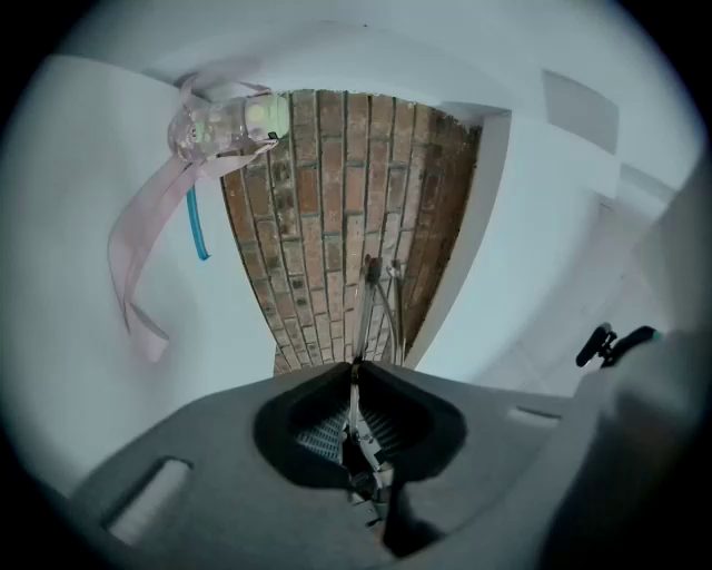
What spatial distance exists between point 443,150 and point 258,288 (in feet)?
2.300

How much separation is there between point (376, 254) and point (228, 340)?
0.471m

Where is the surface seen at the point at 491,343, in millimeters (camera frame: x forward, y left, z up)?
(886, -858, -400)

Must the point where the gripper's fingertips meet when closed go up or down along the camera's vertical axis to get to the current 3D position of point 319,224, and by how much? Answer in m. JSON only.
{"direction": "up", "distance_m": 0.207}

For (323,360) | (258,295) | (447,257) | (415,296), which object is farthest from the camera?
(323,360)

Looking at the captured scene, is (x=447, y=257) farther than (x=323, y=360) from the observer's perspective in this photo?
No

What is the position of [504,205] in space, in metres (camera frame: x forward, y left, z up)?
(0.348, -0.397, 0.208)

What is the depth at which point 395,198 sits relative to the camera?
0.440 meters

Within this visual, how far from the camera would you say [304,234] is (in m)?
0.433

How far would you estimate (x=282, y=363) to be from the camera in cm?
77.1

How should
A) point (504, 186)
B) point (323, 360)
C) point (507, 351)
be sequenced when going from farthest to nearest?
1. point (507, 351)
2. point (323, 360)
3. point (504, 186)

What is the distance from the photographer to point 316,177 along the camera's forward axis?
359mm

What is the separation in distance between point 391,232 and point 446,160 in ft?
0.917

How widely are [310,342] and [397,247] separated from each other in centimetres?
54.7

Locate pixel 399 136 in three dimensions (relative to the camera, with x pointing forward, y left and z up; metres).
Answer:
(0.342, -0.105, 0.370)

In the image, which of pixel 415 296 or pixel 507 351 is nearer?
pixel 415 296

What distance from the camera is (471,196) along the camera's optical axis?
16.68 inches

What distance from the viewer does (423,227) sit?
0.518 m

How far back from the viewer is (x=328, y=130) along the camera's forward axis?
302 millimetres

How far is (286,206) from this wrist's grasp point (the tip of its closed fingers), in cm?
40.5

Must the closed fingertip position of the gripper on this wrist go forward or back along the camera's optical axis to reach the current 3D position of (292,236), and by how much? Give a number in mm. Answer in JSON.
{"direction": "forward", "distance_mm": 317}

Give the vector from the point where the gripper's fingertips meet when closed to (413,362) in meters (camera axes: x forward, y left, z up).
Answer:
(0.801, -0.315, -0.424)

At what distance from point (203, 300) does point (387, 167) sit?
512 millimetres

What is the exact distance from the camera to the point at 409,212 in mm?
475

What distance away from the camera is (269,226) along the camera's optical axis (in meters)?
0.394

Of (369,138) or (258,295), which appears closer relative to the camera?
(369,138)

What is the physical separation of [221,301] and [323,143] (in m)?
0.423
